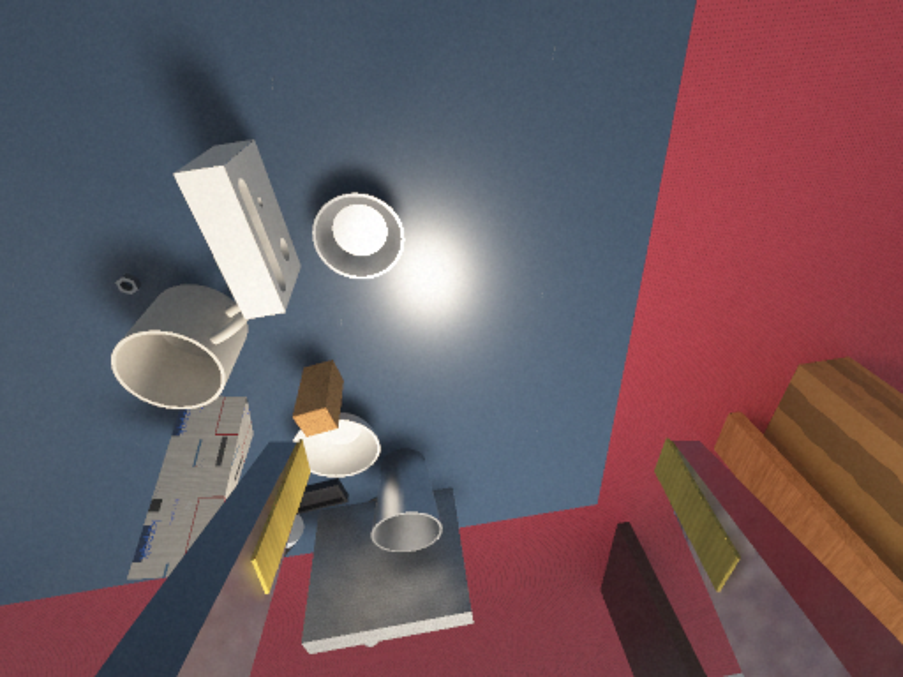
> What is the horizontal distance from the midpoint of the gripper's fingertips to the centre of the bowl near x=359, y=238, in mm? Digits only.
82
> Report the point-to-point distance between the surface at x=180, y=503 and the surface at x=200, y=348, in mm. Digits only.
158
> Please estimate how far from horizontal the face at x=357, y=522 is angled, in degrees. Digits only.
90
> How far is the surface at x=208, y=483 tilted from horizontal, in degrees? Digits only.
70
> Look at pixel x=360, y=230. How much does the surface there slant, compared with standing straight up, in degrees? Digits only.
90
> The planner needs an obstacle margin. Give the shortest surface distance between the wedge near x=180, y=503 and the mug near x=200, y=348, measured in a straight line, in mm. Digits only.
58
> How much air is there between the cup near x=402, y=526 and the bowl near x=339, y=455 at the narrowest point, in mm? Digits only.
27
